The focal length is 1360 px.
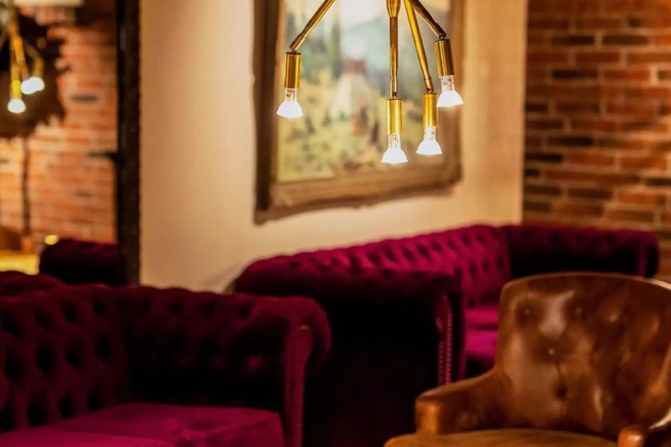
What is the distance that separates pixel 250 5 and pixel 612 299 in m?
2.12

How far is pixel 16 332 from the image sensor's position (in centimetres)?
425

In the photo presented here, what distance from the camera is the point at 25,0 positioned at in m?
4.88

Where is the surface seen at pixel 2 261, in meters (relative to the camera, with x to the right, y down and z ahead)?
(-1.22, 0.14, 4.93)

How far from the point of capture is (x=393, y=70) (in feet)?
9.42

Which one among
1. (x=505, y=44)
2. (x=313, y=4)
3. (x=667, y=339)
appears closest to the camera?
(x=667, y=339)

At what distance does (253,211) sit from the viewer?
573cm

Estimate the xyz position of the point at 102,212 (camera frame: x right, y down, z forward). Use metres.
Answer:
(-0.87, -0.04, 5.05)

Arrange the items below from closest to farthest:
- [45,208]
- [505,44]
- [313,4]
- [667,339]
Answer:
[667,339]
[45,208]
[313,4]
[505,44]

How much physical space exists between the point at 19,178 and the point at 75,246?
333mm

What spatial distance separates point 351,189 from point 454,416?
2260 mm

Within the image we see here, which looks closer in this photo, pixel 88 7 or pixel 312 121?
pixel 88 7

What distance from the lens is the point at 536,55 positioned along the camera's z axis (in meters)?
7.88

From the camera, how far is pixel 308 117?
19.5 feet

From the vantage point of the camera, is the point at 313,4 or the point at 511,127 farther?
the point at 511,127

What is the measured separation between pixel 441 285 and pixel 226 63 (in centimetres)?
129

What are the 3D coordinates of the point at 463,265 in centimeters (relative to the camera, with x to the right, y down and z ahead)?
(62, 20, 661)

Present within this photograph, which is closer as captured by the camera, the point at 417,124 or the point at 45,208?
the point at 45,208

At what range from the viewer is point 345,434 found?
5355 mm

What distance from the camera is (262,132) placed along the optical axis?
5.71 metres

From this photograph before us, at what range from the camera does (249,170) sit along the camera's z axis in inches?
224

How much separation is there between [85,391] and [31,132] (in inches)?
40.8

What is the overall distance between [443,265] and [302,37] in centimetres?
368
